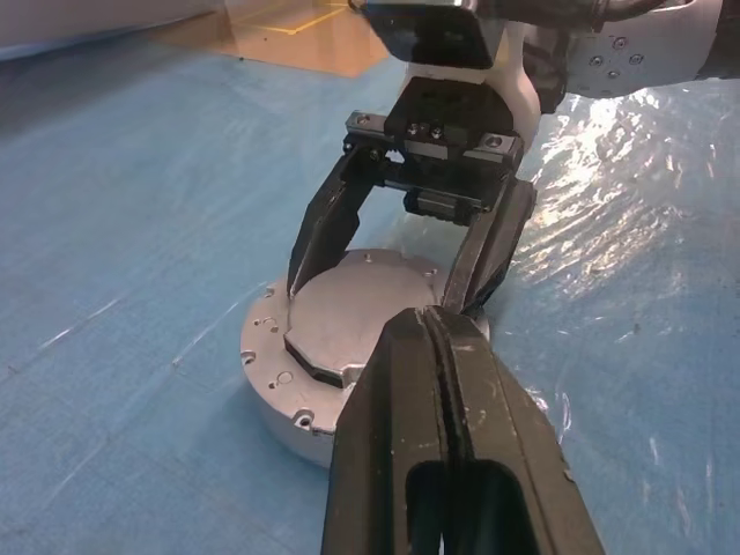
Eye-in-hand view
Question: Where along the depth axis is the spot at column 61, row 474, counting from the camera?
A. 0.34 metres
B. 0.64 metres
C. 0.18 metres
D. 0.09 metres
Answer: C

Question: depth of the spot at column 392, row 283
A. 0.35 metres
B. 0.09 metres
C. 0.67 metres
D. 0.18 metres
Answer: D

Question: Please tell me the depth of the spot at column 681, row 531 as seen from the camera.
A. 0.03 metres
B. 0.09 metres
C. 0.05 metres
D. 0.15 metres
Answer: D

